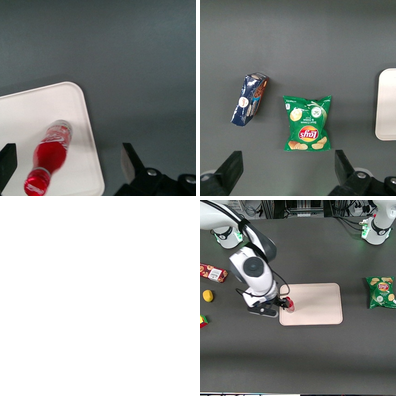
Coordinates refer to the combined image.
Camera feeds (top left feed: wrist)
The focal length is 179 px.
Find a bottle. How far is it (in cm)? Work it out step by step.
Pixel: (49, 152)
Edge pixels: (34, 152), (61, 165)
Size in the image = sqrt((61 - 34)**2 + (165 - 152)**2) = 30 px
Actual size ~ 4.2 cm
Depth = focal length * actual size / size in the image = 179 * 4.2 / 30 = 25.1 cm
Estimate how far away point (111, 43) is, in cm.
36.4
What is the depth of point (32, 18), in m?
0.366
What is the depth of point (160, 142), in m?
0.376
